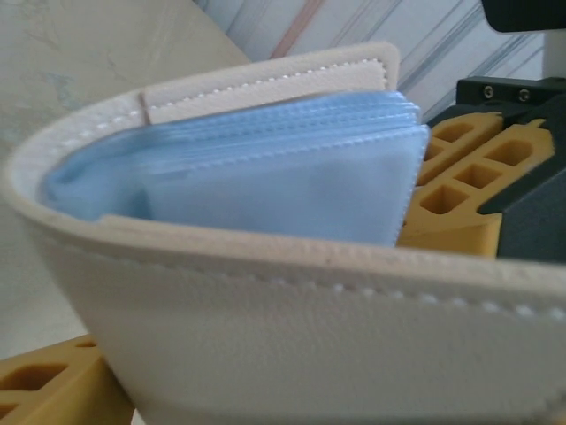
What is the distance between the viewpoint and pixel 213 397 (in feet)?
0.198

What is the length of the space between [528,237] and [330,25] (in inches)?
25.59

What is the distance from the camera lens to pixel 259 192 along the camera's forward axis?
0.070 m

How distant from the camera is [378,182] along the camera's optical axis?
0.246ft

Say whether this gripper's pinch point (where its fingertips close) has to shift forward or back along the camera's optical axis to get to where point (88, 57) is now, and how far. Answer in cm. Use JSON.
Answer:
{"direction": "forward", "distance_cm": 31.8}

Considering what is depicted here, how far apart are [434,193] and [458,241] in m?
0.018

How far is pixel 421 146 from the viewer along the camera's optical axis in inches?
2.93

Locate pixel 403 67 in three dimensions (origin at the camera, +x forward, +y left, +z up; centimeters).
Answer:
(61.1, -22.2, 25.4)

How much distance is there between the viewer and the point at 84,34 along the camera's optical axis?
43.1cm

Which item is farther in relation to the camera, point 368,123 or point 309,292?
point 368,123

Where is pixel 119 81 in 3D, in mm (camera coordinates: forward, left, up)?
(419, 196, 157)

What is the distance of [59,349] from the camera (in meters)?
0.077

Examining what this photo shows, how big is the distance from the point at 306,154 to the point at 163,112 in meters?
0.029

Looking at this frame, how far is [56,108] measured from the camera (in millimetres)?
345

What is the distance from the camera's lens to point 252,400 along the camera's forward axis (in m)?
0.059

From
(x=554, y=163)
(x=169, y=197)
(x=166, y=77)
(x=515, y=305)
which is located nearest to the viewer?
(x=515, y=305)

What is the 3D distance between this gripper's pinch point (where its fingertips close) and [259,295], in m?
0.051

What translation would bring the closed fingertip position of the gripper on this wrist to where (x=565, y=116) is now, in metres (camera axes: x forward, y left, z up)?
(0.007, -0.083, 0.062)

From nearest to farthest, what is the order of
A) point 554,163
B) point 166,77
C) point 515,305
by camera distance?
point 515,305, point 554,163, point 166,77

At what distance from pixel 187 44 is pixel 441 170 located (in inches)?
21.85

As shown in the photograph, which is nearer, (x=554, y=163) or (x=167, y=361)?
(x=167, y=361)

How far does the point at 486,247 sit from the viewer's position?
86 millimetres

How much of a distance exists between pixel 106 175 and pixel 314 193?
0.040 m

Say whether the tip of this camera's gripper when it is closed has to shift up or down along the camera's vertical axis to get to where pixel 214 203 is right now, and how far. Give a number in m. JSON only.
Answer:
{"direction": "up", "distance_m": 0.036}

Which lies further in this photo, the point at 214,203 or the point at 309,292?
the point at 214,203

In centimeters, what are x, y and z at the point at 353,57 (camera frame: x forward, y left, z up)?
(7.2, -1.6, 3.2)

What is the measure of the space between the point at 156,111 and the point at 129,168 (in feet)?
0.040
